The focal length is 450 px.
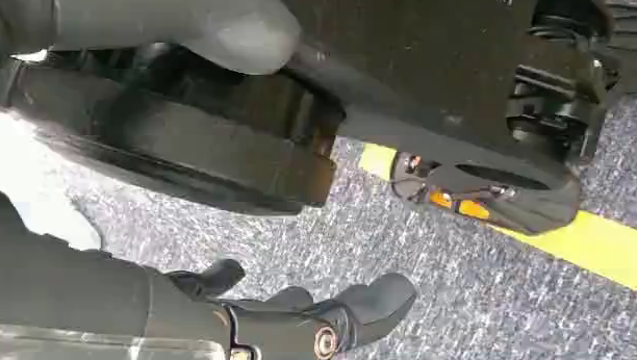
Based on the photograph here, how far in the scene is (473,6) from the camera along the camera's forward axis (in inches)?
8.62

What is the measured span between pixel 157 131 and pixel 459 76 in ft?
0.481

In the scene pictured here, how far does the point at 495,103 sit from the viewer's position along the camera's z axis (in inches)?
9.57

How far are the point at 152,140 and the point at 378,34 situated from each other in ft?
0.328

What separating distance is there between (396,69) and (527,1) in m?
0.106

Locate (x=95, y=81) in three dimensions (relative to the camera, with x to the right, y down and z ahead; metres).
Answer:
(-0.074, -0.033, 0.144)

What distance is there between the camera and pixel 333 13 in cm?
16.9

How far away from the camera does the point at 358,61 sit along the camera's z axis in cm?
18.0

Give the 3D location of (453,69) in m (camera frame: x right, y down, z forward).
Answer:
(0.064, -0.053, 0.217)

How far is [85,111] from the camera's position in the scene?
144 mm

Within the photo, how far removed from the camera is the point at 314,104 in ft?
0.622

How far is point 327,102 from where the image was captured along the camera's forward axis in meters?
0.197

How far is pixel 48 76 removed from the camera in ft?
0.477

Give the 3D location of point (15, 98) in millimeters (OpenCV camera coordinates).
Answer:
(-106, -29, 149)

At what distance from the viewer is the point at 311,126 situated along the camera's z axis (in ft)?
0.618

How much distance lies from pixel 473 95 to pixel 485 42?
0.027 metres

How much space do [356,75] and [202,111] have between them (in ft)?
0.216

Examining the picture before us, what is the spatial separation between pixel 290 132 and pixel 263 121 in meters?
0.014
